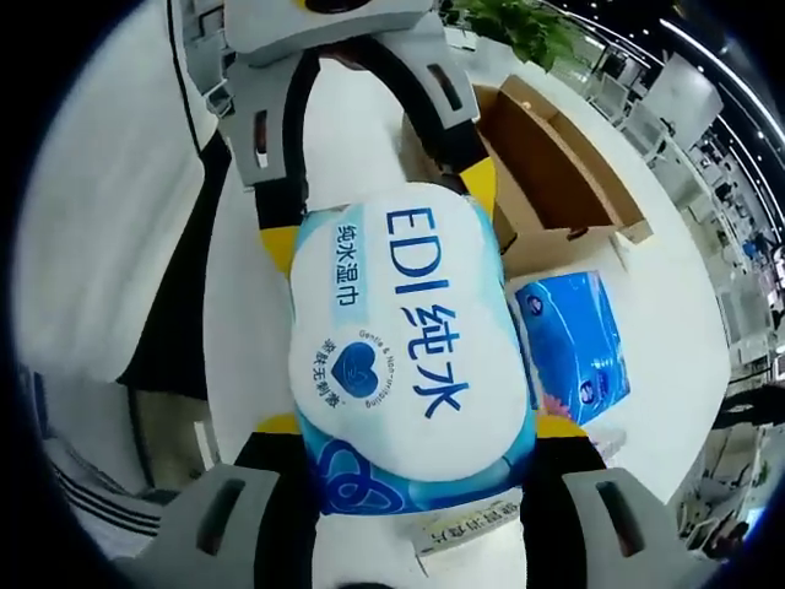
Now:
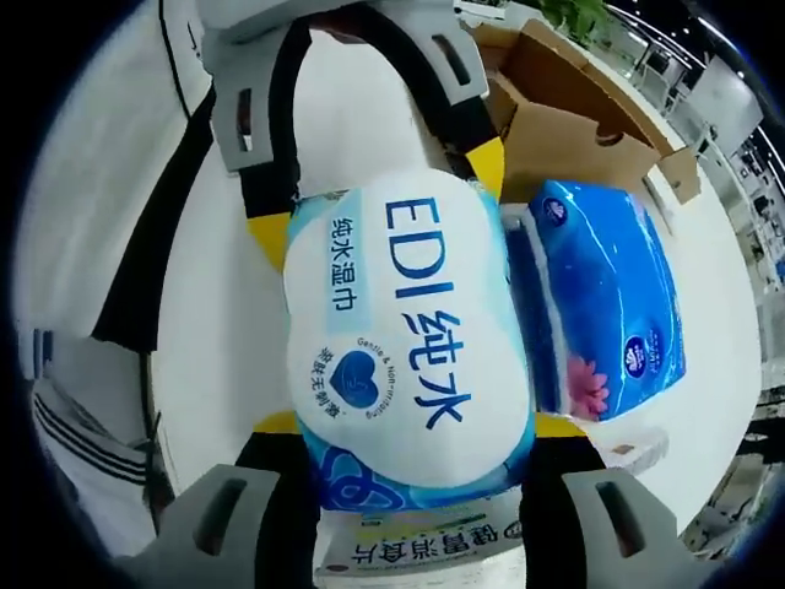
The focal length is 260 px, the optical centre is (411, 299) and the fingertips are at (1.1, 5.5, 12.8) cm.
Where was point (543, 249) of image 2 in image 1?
[525, 327]
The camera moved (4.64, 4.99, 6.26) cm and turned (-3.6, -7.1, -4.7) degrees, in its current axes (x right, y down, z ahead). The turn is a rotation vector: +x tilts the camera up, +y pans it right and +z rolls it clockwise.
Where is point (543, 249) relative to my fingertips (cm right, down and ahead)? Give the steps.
Same point in image 1: (525, 327)
Lens distortion: too large to triangulate
Depth ≈ 13.4 cm
Right of the camera ≈ 7.6 cm
Down from the camera ≈ -2.8 cm
From the fingertips = (right, down, depth) - fingertips = (7.6, -2.8, 13.4) - (1.1, 5.5, 12.8) = (6.5, -8.3, 0.6) cm
Between the fingers? no
